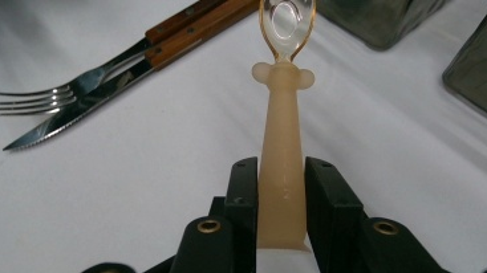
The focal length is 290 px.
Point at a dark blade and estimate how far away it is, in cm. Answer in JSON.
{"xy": [73, 111], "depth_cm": 18.8}
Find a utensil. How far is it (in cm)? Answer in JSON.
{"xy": [285, 15], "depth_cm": 13.7}
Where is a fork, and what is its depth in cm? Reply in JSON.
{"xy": [33, 102], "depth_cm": 20.2}
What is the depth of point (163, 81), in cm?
19.9
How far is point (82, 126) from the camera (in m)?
0.189
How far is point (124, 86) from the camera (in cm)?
19.4
